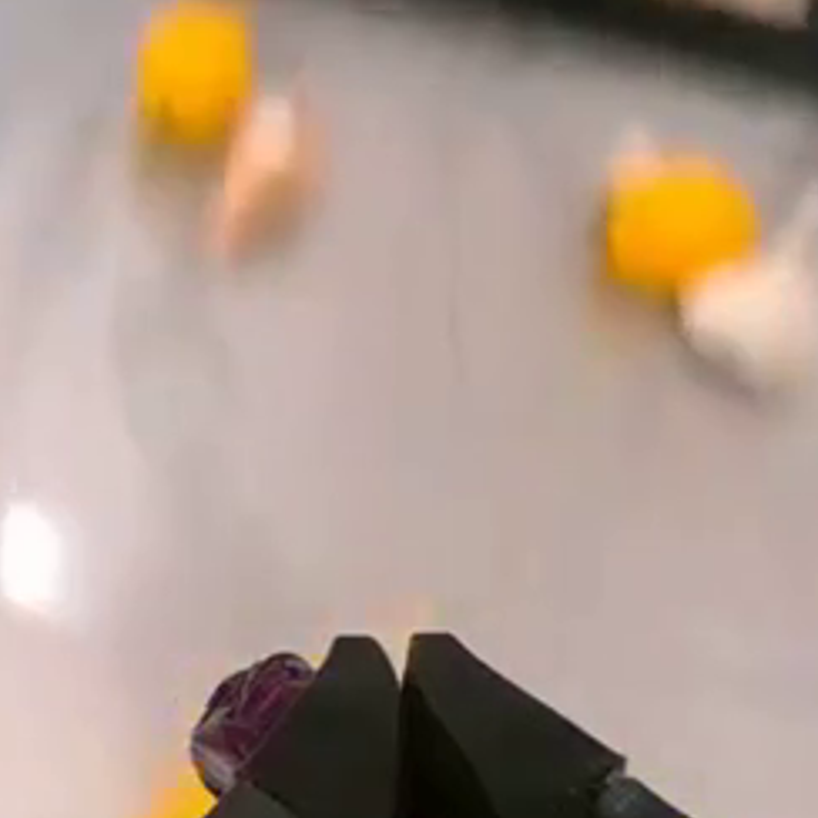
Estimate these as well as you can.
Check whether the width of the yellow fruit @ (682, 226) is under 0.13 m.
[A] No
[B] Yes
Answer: B
